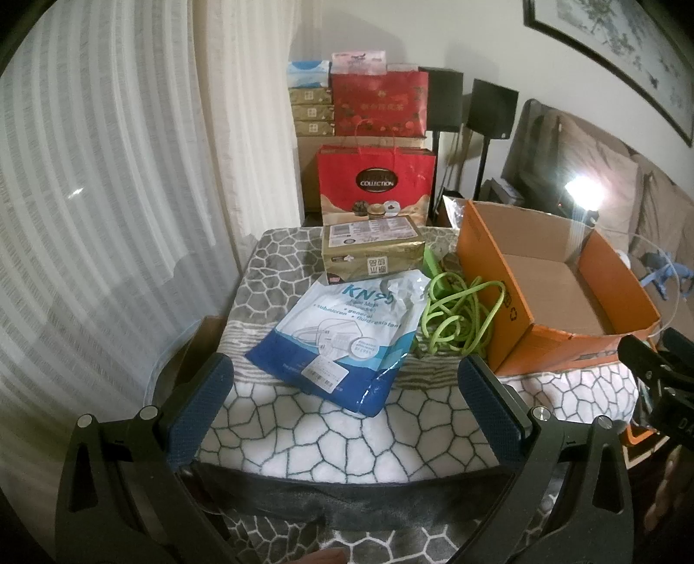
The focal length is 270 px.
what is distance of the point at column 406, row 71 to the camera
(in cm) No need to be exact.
around 57 cm
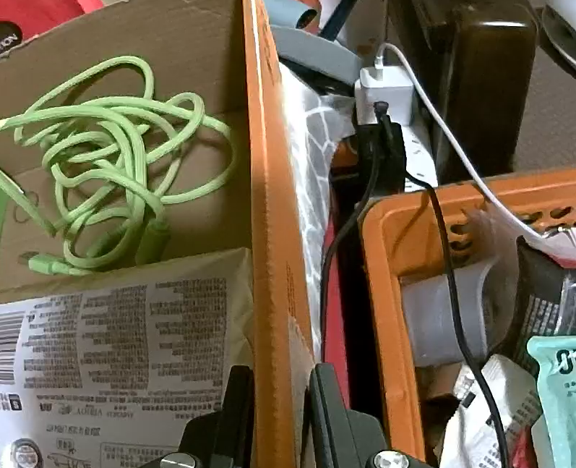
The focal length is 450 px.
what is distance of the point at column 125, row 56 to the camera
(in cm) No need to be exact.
around 23 cm
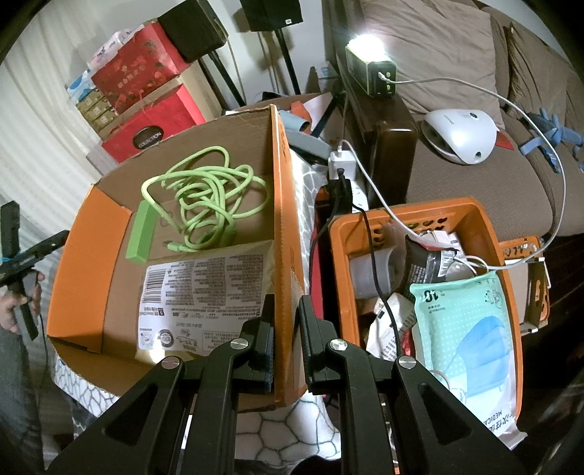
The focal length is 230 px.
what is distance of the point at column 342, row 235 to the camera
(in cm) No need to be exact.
around 30 cm
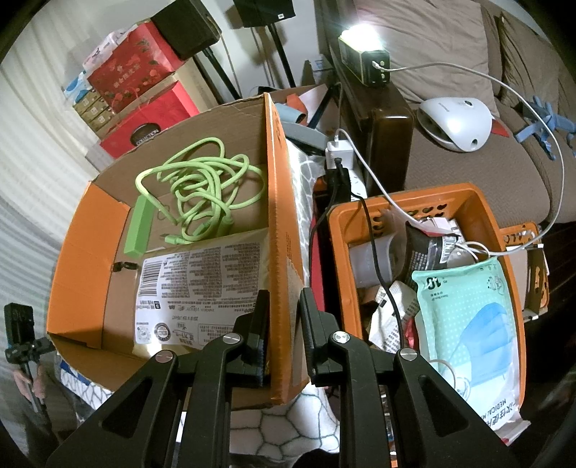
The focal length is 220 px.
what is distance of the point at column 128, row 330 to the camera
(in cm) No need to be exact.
around 21 cm
